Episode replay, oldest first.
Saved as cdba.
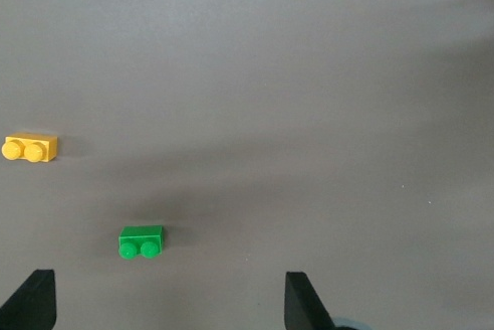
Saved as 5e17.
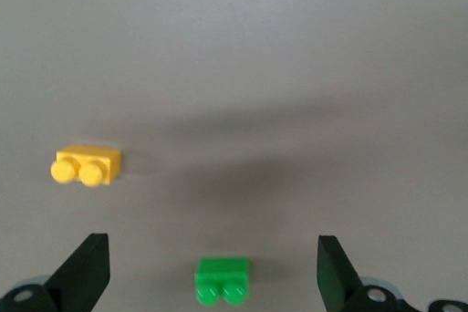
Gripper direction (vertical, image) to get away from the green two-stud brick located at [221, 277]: up.
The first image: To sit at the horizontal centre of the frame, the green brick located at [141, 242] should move right.
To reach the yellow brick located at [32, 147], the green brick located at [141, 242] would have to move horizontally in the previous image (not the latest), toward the left.
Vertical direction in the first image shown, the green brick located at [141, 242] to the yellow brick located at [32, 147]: up.
